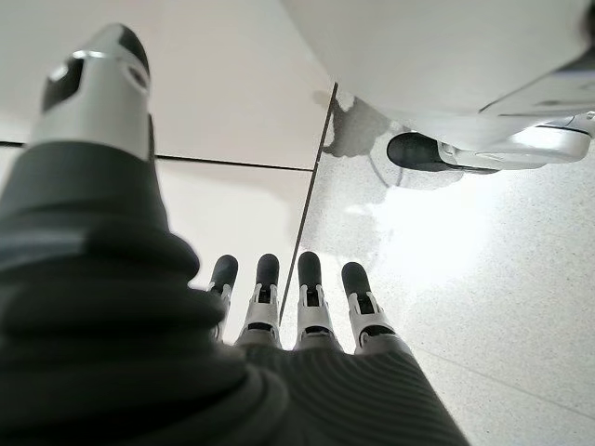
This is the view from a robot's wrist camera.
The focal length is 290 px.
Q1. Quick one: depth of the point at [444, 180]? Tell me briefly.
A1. From where the picture was taken, the point at [444, 180] is about 55.8 cm away.

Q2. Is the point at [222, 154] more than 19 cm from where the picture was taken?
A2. yes

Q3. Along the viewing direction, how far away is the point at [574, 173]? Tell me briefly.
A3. In camera coordinates, the point at [574, 173] has a depth of 49.6 cm.

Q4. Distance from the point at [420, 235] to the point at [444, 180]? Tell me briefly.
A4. A string stretched from the point at [444, 180] to the point at [420, 235] would measure 11.4 cm.

